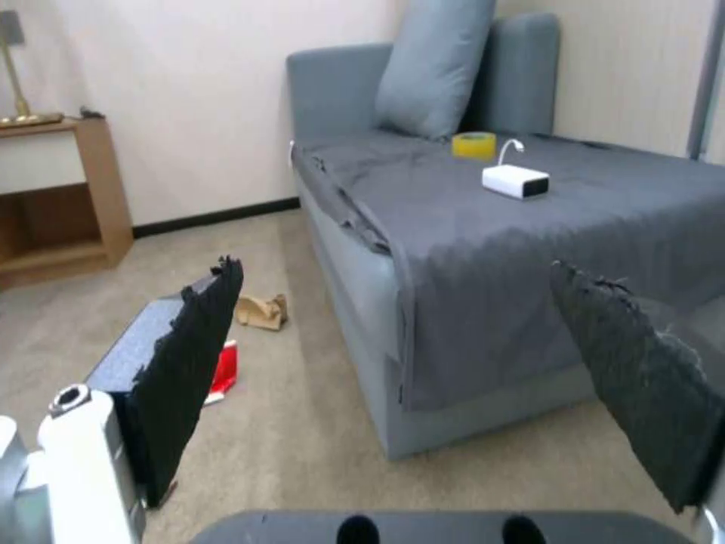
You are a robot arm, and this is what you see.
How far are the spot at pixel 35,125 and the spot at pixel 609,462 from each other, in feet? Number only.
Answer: 6.2
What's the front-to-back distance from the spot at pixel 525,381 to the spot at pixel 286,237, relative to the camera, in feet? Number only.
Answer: 3.2
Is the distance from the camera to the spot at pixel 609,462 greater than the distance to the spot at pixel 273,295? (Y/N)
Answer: N
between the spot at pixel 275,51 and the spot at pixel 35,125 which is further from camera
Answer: spot at pixel 275,51
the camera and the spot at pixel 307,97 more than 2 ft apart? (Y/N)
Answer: Y
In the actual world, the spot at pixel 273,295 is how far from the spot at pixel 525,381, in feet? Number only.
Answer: 2.7
